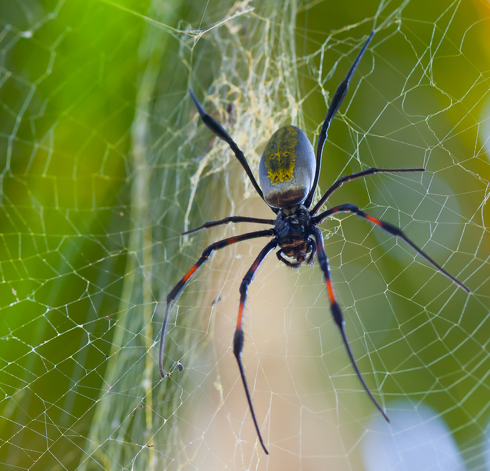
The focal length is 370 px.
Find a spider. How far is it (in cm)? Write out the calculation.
Location: (291, 219)
Edge pixels: (261, 446), (373, 31)
Span in the image = √((373 - 261)² + (446 - 31)²) = 430 px
Real span ≈ 11.5 cm
Depth = focal length × real span / span in the image = 370 × 11.5 / 430 = 9.9 cm
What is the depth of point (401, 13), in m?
0.11
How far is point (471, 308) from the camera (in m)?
0.10
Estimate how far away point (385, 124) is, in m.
0.11
